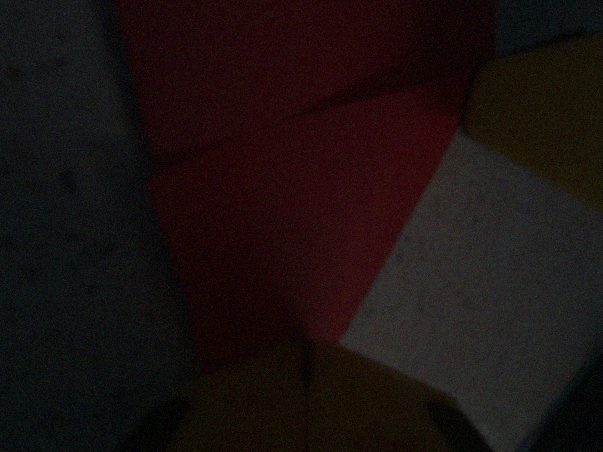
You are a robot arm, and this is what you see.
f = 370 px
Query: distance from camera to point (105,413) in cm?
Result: 6.7 cm or so.
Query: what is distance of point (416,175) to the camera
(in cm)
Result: It's 10.6 cm away.
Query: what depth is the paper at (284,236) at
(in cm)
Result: It's 8.3 cm away.
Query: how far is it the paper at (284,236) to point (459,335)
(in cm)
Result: Around 10.3 cm.
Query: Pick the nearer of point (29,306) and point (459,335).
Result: Point (29,306) is nearer.
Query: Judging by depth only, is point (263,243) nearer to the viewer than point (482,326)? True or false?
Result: True.
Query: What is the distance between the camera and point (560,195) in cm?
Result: It's about 17.5 cm away.
